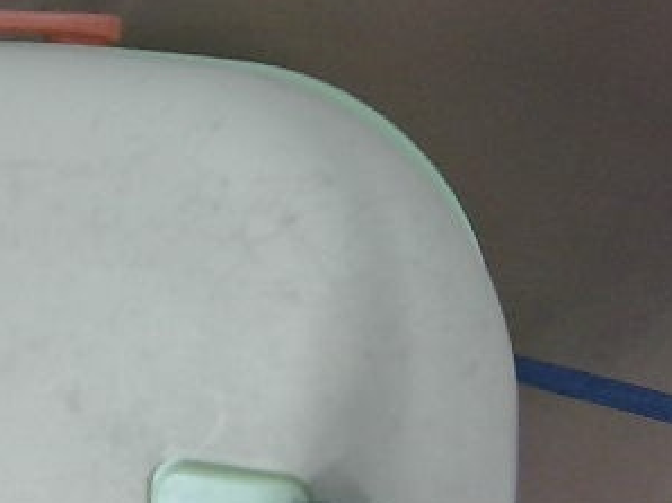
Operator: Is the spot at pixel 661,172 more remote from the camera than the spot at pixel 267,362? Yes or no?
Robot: Yes
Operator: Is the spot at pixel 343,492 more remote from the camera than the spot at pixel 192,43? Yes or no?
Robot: No
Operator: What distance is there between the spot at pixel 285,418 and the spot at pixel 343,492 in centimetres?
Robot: Taking depth into account, the spot at pixel 285,418 and the spot at pixel 343,492 are 1.6 cm apart.
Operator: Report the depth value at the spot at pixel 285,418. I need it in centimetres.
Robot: The camera sees the spot at pixel 285,418 at a depth of 18.5 cm.
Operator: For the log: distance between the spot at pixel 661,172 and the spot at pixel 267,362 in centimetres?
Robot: The distance of the spot at pixel 661,172 from the spot at pixel 267,362 is about 23.0 cm.
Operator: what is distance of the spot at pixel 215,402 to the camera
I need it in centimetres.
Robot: In this image, the depth of the spot at pixel 215,402 is roughly 18.7 cm.
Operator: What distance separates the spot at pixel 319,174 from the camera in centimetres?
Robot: The distance from the camera to the spot at pixel 319,174 comes out to 18.9 cm.
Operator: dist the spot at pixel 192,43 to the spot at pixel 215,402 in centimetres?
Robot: In the real scene, the spot at pixel 192,43 and the spot at pixel 215,402 are separated by 20.6 cm, point to point.
